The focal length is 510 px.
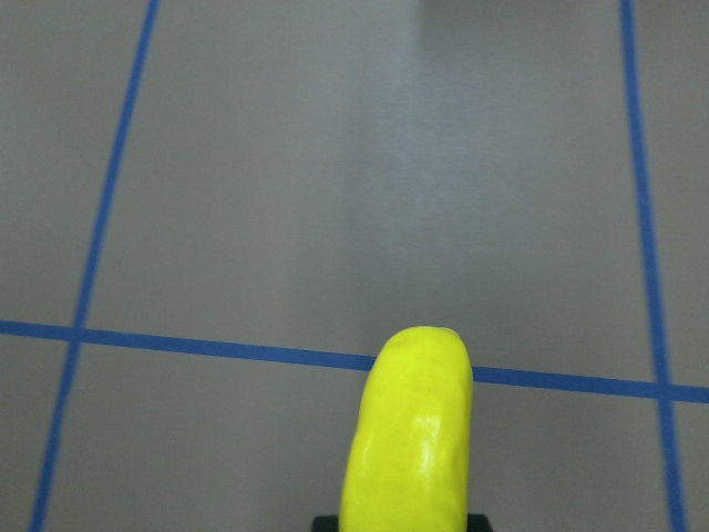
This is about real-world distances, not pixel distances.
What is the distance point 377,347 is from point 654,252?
207mm

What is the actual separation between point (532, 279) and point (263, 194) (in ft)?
0.674

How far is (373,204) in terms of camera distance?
0.380 metres

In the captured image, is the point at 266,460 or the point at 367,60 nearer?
the point at 266,460

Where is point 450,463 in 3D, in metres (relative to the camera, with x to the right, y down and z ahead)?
(0.025, 0.053, 0.136)

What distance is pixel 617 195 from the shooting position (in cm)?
37.4

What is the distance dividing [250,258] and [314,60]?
17.4cm

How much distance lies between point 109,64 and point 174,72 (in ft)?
0.187

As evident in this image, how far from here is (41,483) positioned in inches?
13.12

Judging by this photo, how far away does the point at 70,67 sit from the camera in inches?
16.70

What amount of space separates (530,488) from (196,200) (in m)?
0.305

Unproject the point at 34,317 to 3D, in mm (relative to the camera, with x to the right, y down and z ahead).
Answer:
(-230, 38, 366)

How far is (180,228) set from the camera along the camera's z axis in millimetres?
380

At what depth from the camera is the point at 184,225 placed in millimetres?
381

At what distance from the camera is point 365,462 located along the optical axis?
0.142m

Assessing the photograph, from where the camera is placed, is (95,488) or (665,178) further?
(665,178)

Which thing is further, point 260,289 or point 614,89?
point 614,89

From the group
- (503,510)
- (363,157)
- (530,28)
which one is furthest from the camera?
(530,28)

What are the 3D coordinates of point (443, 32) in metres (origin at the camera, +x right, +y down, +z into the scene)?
(0.073, -0.190, 0.419)

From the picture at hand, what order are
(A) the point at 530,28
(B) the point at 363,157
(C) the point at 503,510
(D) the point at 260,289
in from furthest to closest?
1. (A) the point at 530,28
2. (B) the point at 363,157
3. (D) the point at 260,289
4. (C) the point at 503,510

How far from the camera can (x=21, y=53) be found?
1.411 feet

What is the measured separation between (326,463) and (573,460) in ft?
0.517

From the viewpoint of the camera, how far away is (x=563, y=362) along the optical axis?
1.122ft
